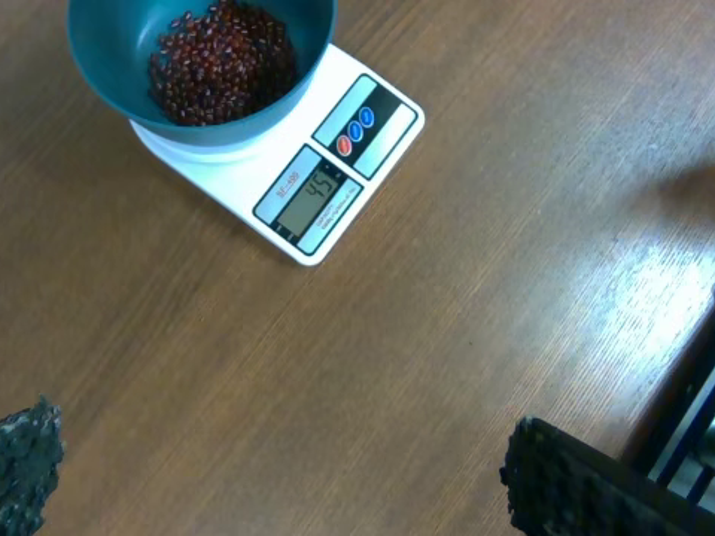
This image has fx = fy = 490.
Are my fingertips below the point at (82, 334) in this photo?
Yes.
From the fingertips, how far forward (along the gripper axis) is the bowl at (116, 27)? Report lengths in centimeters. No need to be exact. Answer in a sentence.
Moving straight along its axis, the tool tip reaches the level of the bowl at (116, 27) after 30 centimeters.
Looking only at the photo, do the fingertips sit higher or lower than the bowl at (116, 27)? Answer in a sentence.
The fingertips are lower in the photo.
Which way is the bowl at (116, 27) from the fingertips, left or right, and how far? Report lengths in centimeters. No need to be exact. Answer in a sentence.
The side-to-side move that centers the gripper on the bowl at (116, 27) is 12 centimeters left.
